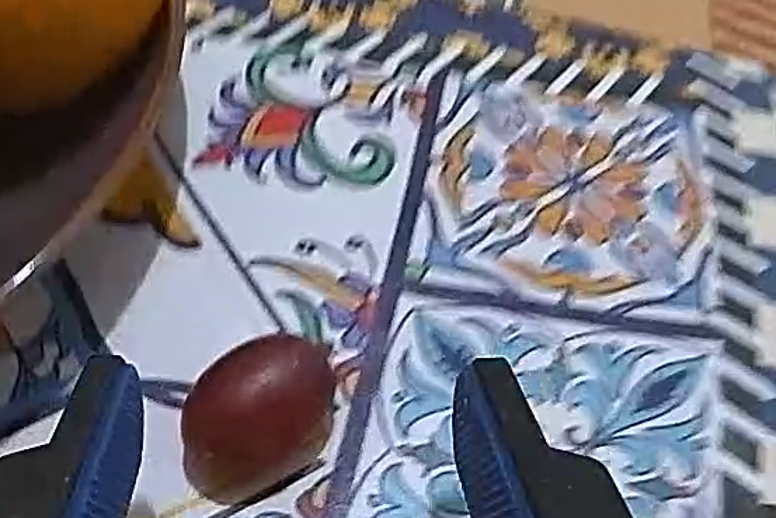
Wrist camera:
<question>need width of the dark red fruit @ (257, 417)</question>
<answer>1.0in</answer>
<question>Do you think the dark red fruit @ (257, 417) or the brown plate @ (16, 188) is closer to the camera?</question>
<answer>the dark red fruit</answer>
